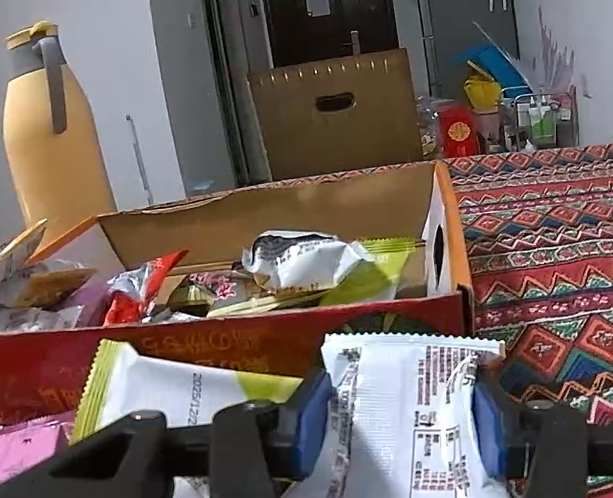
how far away is the red box at (x=235, y=340) from the camera in this shot
I need it in centimeters. A rough figure will do.
22
What's the depth to the green-and-white packet at (x=168, y=395) in centimeters? A rough figure will do.
21
Compare the white snack packet at (x=409, y=437) with the spot at pixel (x=118, y=303): which one is closer to the camera?
white snack packet at (x=409, y=437)
How far back from the lens is the spot at pixel (x=295, y=304) in centimeters? A rough figure will do.
28
What distance separates the spot at pixel (x=111, y=274) from the camera in centimeters? A rough figure will do.
46
Please give distance of the white snack packet at (x=409, y=437) from the red box at (x=235, y=340). I need it in centimeters. A rough figure will do.
11
how much behind the spot at pixel (x=347, y=253) is the spot at pixel (x=313, y=49)
I need it in centimeters. A rough figure will do.
433
